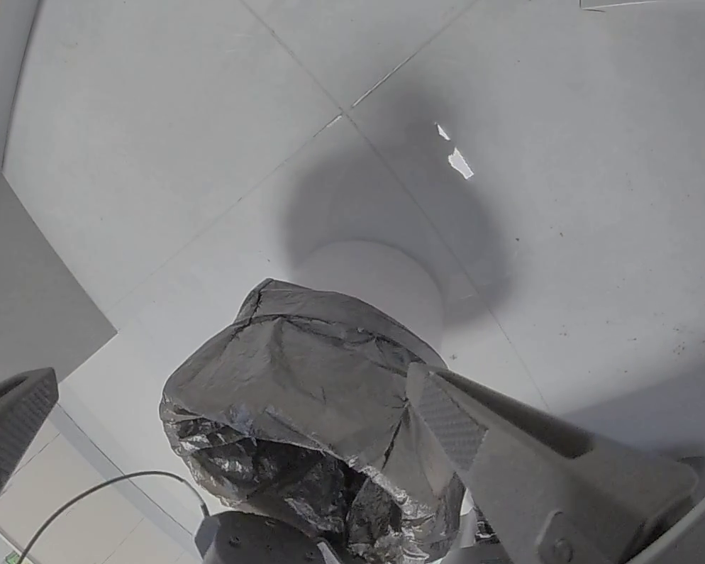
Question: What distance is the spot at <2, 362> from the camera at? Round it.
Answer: ~21 inches

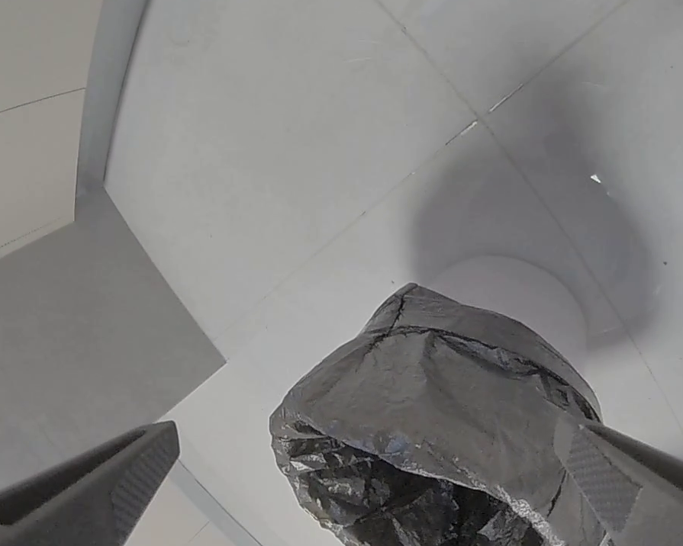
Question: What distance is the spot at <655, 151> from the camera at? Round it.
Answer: ~10 inches

